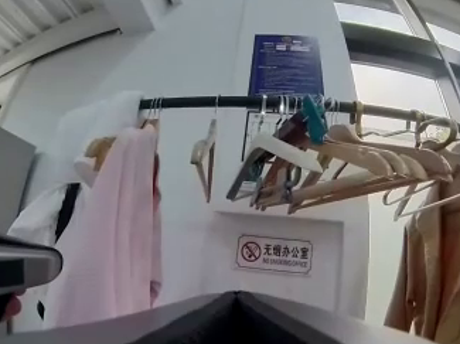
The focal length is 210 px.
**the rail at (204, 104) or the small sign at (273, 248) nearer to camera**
The rail.

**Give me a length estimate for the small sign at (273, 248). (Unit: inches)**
9.7 in.

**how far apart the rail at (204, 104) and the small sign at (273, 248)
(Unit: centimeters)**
48.9 cm.

